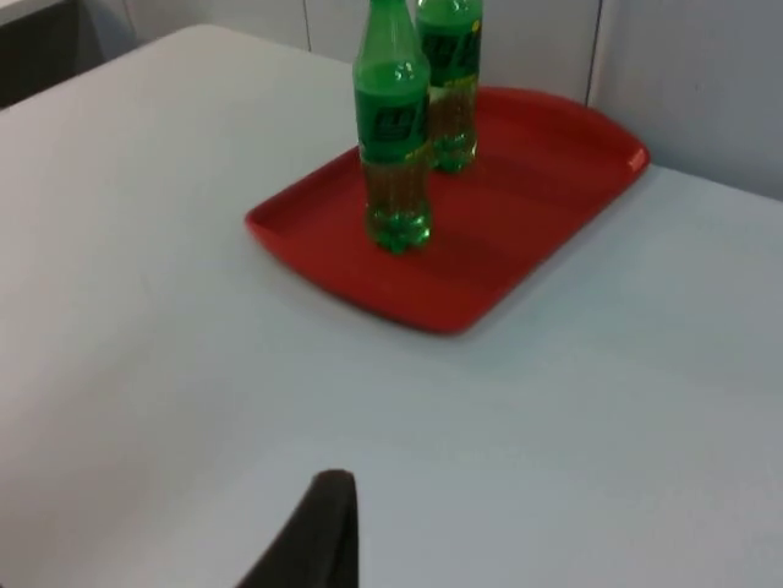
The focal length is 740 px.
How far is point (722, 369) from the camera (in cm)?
55.9
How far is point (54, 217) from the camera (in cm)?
75.0
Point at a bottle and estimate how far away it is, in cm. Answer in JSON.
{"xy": [389, 67], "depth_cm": 57.1}
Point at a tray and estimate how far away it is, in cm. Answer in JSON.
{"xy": [553, 164], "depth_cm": 77.8}
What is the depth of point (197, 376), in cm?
57.7
